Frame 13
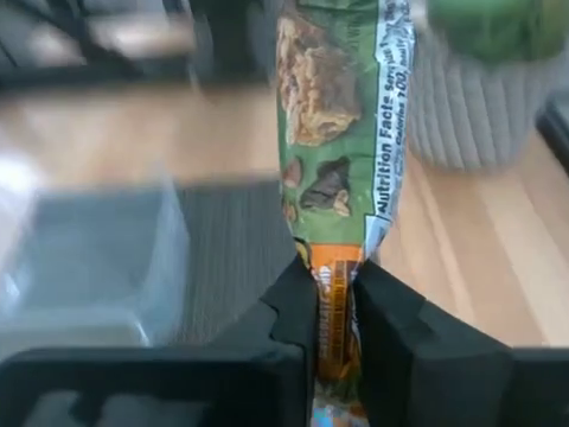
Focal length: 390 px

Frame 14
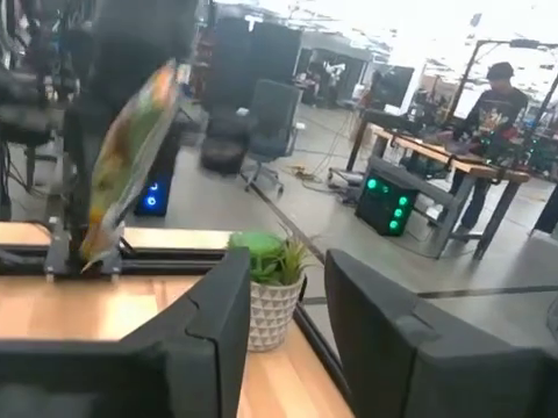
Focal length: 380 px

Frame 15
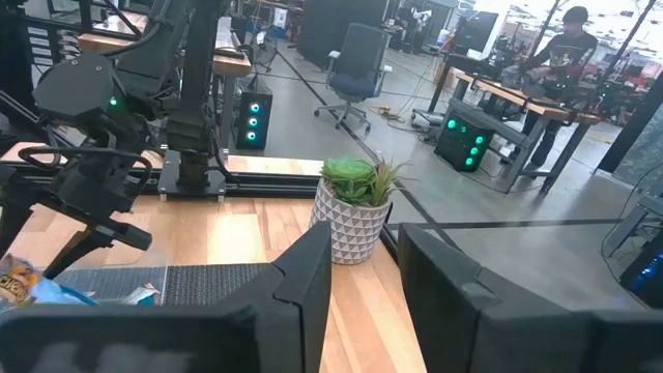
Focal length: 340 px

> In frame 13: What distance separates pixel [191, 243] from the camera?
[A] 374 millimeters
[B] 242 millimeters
A
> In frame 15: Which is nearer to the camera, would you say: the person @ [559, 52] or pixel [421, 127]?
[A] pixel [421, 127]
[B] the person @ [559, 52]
B
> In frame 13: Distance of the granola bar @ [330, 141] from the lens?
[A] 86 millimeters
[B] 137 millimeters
A
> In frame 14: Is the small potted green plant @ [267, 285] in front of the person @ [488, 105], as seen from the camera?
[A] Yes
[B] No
A
